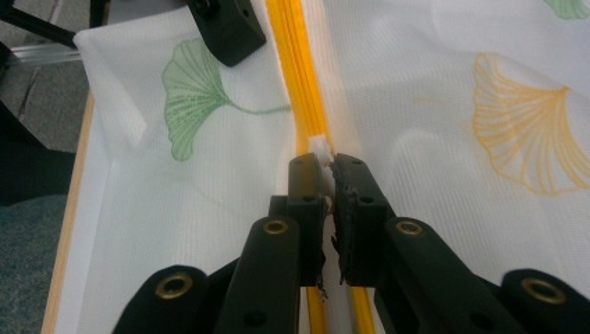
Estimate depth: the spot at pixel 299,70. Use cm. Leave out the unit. 14.2
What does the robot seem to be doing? Handling a zipper on fabric
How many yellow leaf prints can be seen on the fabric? There is one yellow leaf print.
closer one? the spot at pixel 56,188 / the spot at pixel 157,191 spot at pixel 157,191
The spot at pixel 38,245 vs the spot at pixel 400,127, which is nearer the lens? spot at pixel 400,127
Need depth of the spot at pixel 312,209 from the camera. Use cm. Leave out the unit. 7.9
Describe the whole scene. A black gripper reaches over white textured cloth printed with green and yellow fan-shaped leaves. Its fingers are close together over a bright yellow strip that runs along the cloth. Another black part is at the top, and a grey floor shows on the left past the edge of the surface.
